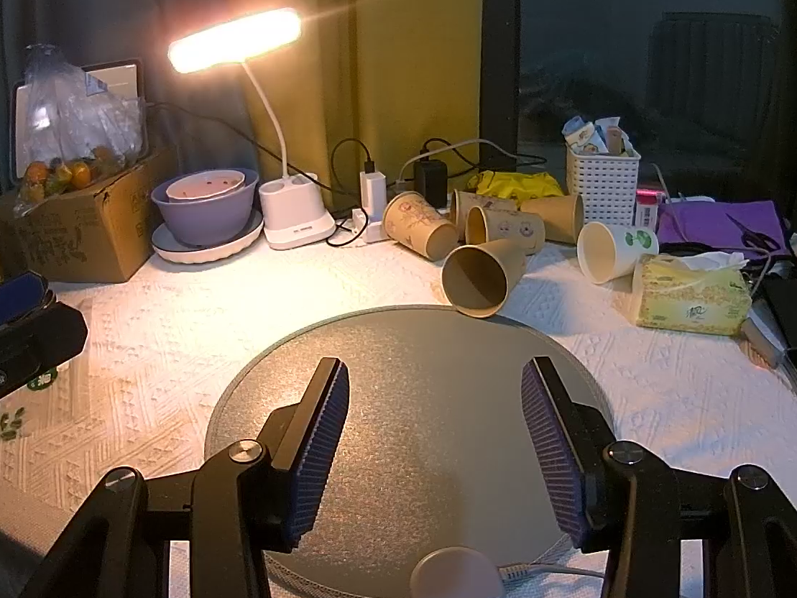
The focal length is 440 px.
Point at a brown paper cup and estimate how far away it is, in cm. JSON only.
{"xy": [478, 278], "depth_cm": 44.9}
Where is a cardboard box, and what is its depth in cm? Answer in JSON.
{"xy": [87, 236], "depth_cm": 44.5}
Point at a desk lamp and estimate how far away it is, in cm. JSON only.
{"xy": [295, 210], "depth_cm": 61.9}
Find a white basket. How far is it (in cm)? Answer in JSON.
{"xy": [602, 177], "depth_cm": 57.7}
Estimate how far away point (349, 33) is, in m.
0.56
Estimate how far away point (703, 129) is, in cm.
83.4
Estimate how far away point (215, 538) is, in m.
0.05
